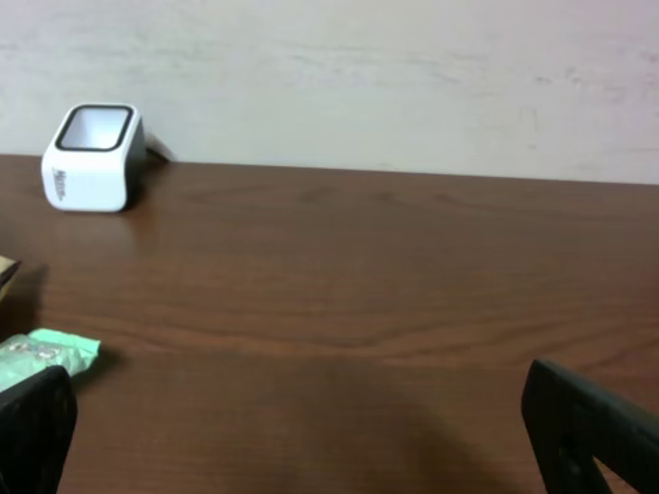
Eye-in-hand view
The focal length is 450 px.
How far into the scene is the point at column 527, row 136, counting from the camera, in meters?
0.592 meters

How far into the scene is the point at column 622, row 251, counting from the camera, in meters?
0.478 meters

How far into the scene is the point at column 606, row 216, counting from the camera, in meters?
0.547 meters

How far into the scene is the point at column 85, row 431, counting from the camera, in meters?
0.246 meters

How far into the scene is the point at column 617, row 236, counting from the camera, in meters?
0.506 meters

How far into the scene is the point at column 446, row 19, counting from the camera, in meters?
0.512 meters

